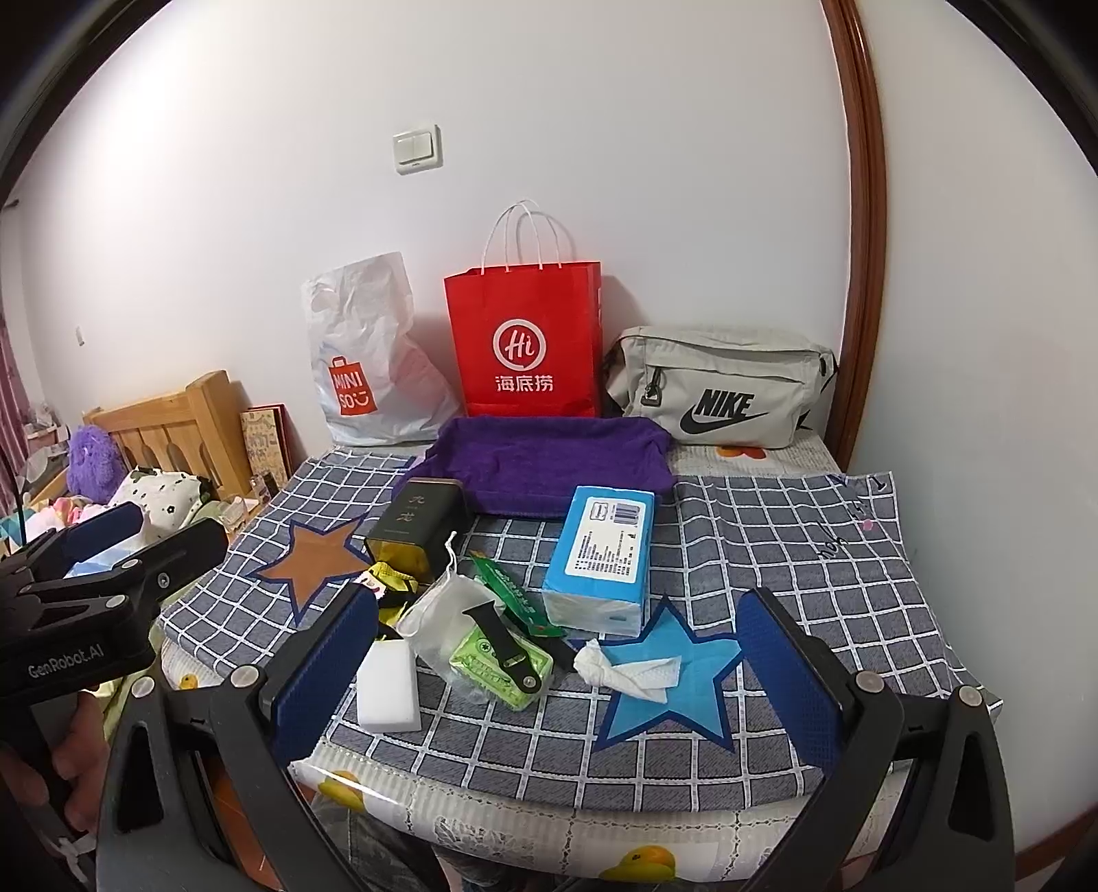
Measured from the camera, the white tissue at 646,679 is 32 cm away.
The true width of the blue tissue pack at 596,580 is 9 cm.
Ranking the green wet-wipe pack at 493,577 and the blue star at 695,704 by depth, the farther comes out as the green wet-wipe pack.
